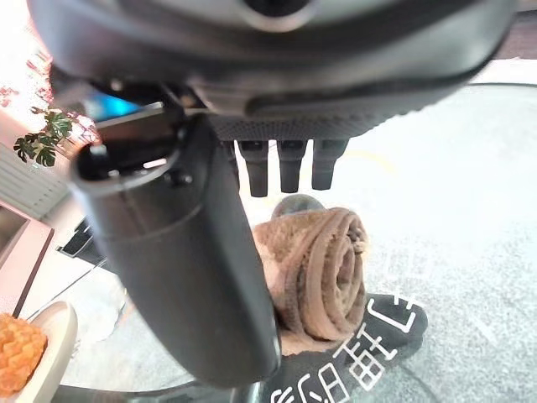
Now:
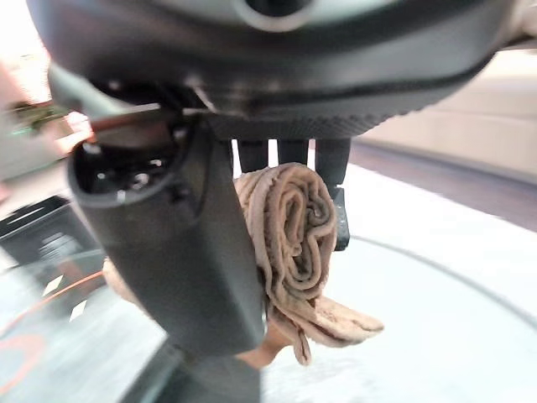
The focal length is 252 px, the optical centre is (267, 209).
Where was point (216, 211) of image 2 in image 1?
on the gripper
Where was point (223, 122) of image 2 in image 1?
on the gripper
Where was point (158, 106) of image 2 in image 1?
on the gripper
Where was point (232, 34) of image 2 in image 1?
on the gripper
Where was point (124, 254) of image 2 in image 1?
on the gripper
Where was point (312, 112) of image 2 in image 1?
on the gripper
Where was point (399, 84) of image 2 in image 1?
on the gripper
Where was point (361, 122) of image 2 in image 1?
on the gripper
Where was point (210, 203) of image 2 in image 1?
on the gripper
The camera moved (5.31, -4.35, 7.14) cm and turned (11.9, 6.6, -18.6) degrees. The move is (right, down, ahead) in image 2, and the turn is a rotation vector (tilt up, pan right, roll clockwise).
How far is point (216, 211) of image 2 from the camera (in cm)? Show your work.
Same point in image 1: it moves with the camera, so can't triangulate
Depth by eye ≈ 6.8 cm
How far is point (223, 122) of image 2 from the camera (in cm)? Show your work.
Same point in image 1: it moves with the camera, so can't triangulate
Depth by eye ≈ 6.6 cm
